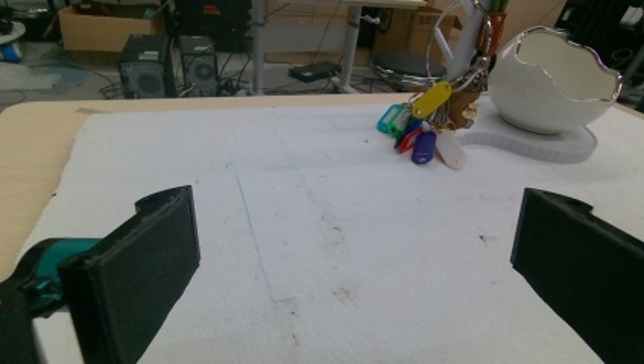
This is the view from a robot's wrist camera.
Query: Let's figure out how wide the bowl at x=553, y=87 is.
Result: 12.9 cm
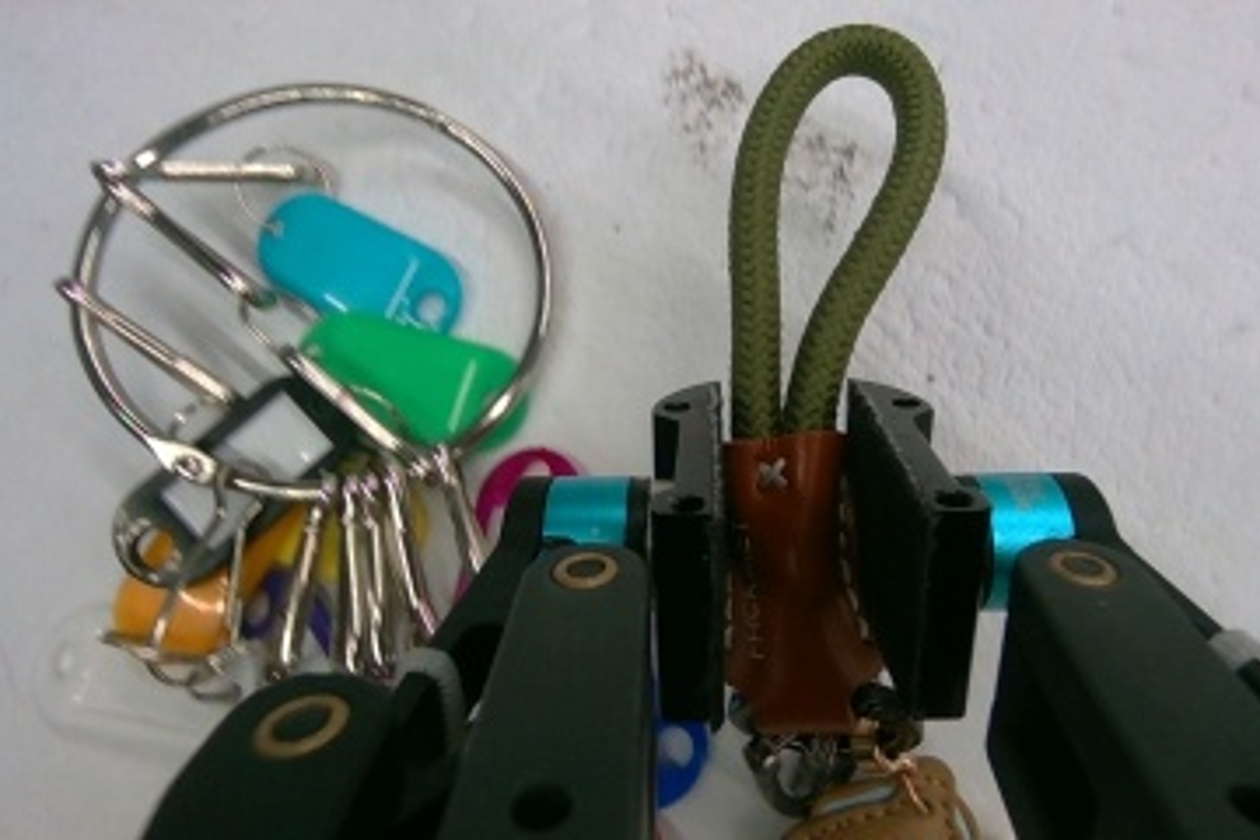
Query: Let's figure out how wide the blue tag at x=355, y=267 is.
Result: 2.0 cm
